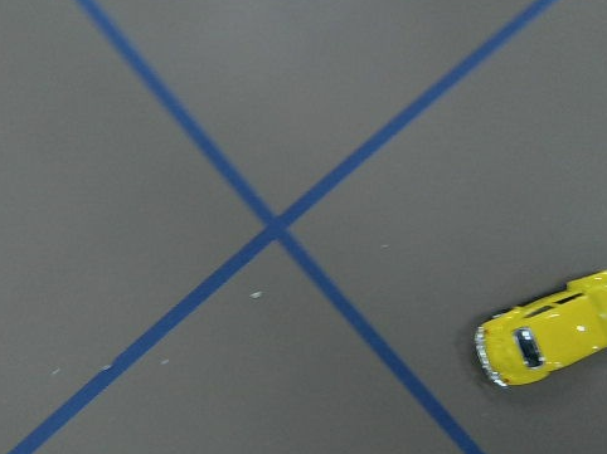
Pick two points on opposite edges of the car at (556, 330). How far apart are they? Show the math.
Physical size ~ 4.6 cm
Opposite edges: (542, 297), (571, 363)
Size in pixels = sqrt((571 - 542)**2 + (363 - 297)**2) = 72 px
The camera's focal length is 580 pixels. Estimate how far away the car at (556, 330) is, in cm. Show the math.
Distance = focal length * physical size / size in pixels = 580 * 4.6 / 72 = 37.1 cm
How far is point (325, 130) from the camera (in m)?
0.409
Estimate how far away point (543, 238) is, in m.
0.412
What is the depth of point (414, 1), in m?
0.427
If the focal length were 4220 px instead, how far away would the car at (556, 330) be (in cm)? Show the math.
Distance = focal length * physical size / size in pixels = 4220 * 4.6 / 72 = 269.6 cm
